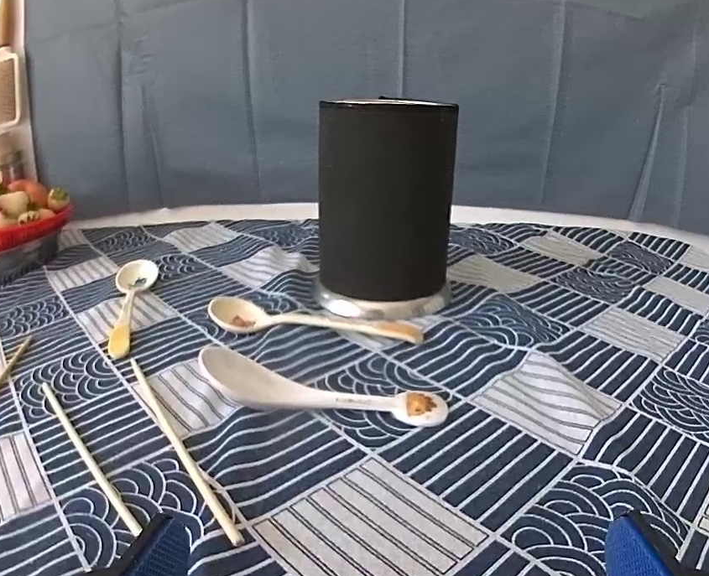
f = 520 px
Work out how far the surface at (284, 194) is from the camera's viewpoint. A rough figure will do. 71 centimetres or so.
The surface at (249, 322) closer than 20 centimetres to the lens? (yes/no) No
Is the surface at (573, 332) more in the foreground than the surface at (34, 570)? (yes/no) No
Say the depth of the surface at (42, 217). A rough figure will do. Depth: 51 centimetres.
